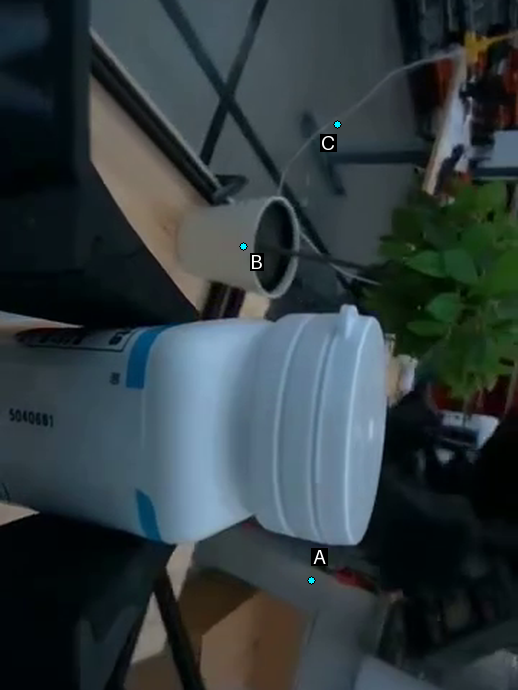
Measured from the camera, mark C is 3.1 m away.
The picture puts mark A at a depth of 3.9 m.
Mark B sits 0.6 m from the camera.
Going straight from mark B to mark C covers 2.9 m.
